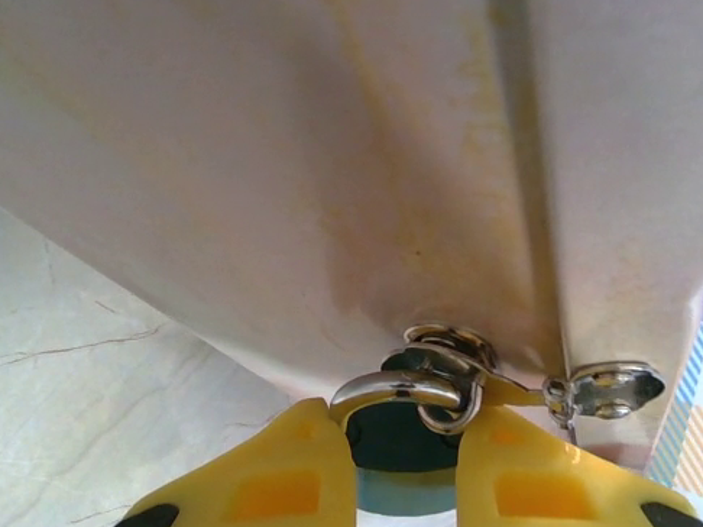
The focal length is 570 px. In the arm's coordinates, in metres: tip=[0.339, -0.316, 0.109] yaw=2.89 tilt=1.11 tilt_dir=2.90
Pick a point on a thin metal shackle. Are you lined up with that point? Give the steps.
Thin metal shackle: pixel (389, 387)
Going straight down, the gripper lands at: (62, 310)
Gap right in the picture ~ -0.009 m (measured in the arm's xy plane; from this camera angle, the point appears right of the landing spot)
Gap up in the picture ~ 0.018 m (measured in the arm's xy plane; from this camera angle, the point appears below the landing spot)
Picture right, in the arm's axes = (cos(yaw), sin(yaw)) = (cos(2.89), sin(2.89)) = (-0.969, 0.249)
Picture up, in the arm's axes = (-sin(yaw), cos(yaw)) = (-0.249, -0.969)
Move = gap right * picture right + gap up * picture up = -0.009 * (-0.969, 0.249) + 0.018 * (-0.249, -0.969) = (0.004, -0.020) m
Target = tip + move = (0.339, -0.316) + (0.004, -0.020) = (0.343, -0.336) m
Length of the move = sqrt(0.004**2 + (-0.020)**2) = 0.02040 m
Lined up (within 0.02 m)? 0.02040 >= 0.02, so no
